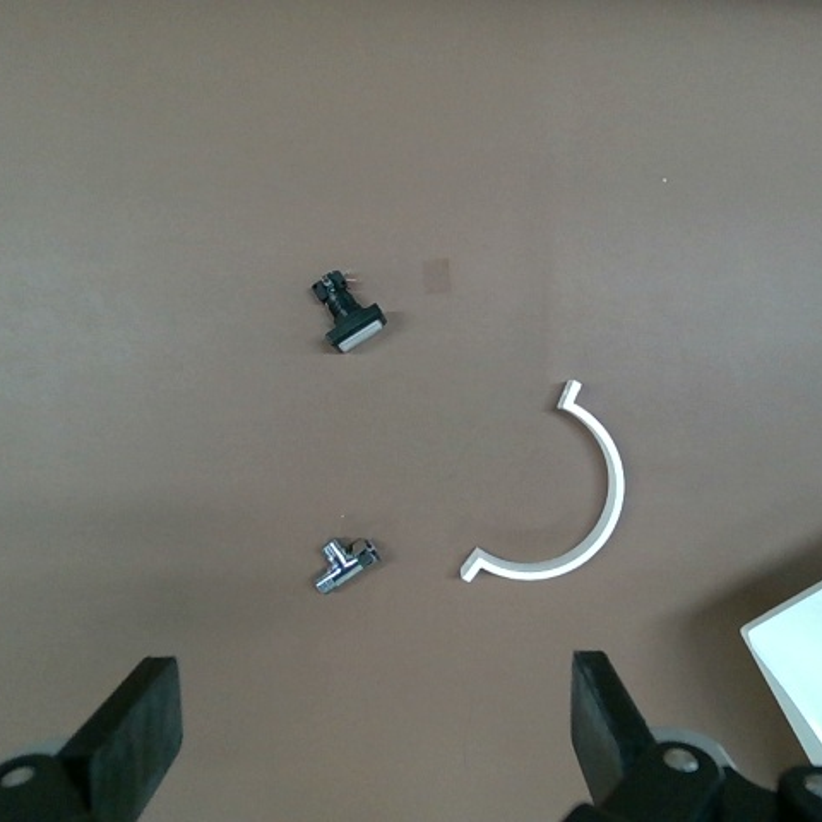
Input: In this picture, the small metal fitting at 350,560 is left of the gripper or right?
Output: left
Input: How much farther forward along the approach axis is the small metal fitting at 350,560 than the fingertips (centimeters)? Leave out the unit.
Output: 39.5
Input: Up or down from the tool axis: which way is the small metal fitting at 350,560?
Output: down
